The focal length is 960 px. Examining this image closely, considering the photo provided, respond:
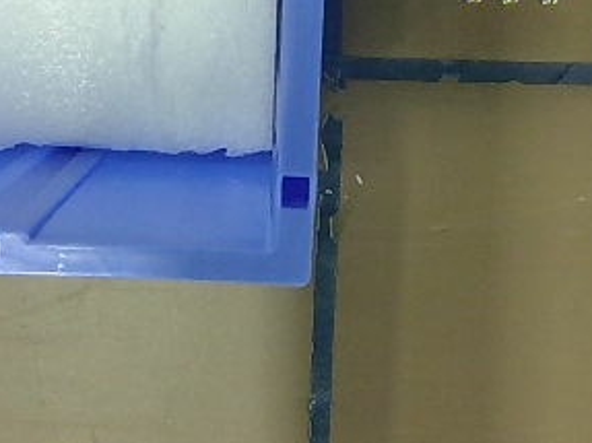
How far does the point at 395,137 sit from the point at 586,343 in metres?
0.134

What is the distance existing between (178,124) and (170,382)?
0.131 metres

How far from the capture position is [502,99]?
1.387ft

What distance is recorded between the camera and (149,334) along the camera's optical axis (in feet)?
1.468

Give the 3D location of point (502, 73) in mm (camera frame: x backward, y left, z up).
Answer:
(-420, -91, 66)

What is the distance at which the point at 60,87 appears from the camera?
1.261 ft

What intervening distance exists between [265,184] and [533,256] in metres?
0.146

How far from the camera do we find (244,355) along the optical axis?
451 millimetres

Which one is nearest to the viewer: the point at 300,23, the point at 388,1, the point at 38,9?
the point at 300,23

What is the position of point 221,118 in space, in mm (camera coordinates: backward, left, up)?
(-390, 30, 42)

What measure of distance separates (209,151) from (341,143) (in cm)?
6.5

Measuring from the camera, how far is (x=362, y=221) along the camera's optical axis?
0.436 metres

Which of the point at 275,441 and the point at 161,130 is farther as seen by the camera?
the point at 275,441

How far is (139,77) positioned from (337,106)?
9.0 centimetres

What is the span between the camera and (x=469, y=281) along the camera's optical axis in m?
0.444

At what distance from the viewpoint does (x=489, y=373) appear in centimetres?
45.7

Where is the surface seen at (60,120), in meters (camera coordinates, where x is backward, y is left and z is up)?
(-0.388, 0.096, 0.041)

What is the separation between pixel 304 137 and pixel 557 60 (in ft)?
0.583

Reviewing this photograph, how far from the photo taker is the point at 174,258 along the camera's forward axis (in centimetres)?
29.6

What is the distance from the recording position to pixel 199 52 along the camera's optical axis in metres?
0.383

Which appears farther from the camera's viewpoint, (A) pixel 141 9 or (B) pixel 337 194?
(B) pixel 337 194

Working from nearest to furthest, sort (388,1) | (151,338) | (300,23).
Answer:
(300,23)
(388,1)
(151,338)

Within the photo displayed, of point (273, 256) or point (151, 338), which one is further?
point (151, 338)
